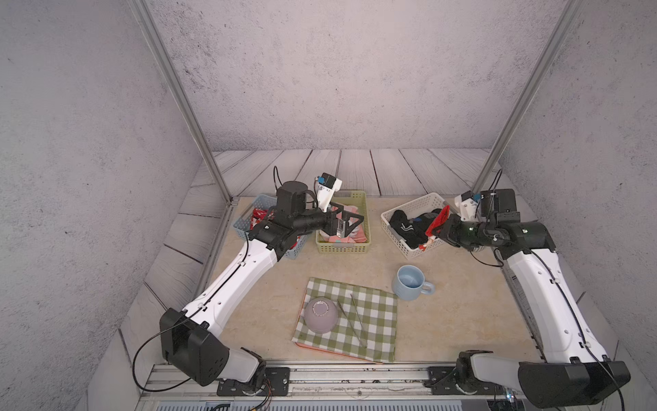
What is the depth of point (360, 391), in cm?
73.2
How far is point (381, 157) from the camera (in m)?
1.113
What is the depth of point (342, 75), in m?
0.867
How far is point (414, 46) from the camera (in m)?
0.802
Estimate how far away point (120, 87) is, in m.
0.656
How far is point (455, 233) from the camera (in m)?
0.637
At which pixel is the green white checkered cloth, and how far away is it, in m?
(365, 327), 0.843 m
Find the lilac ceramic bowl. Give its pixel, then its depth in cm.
(321, 314), 80.7 cm
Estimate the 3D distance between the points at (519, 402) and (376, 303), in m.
0.461
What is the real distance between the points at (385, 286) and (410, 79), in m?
0.726
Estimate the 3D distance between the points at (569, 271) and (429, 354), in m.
0.476
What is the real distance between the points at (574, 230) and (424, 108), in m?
0.603
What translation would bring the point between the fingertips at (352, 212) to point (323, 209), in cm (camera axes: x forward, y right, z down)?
-7.5, -7.8, -0.8
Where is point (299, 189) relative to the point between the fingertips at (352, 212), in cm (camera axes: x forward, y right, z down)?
-14.8, -12.6, -4.9
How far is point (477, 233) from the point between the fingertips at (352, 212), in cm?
30.8
